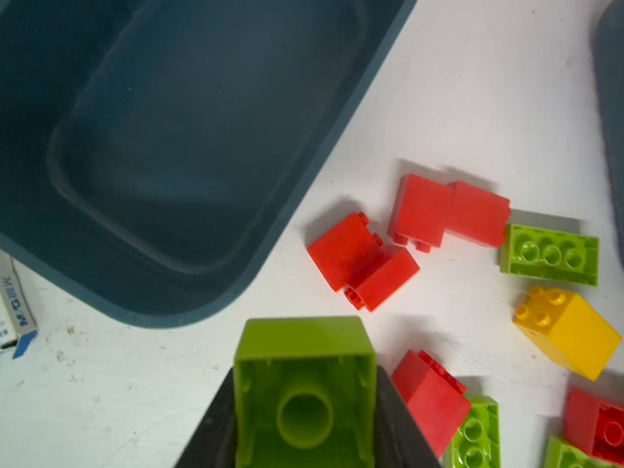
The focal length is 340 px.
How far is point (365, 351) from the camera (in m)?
0.077
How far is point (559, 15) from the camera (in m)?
0.255
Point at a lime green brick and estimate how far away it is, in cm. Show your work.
Pixel: (306, 375)
Edges: (235, 408), (374, 405)
Size in the image = √((374 − 235)² + (408 − 405)²) = 139 px
Actual size ≈ 3.2 cm
Distance = focal length × actual size ÷ size in the image = 340 × 3.2 ÷ 139 = 7.8 cm
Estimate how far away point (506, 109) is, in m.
0.244
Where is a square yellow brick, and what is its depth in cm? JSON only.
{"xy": [561, 324], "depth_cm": 20.1}
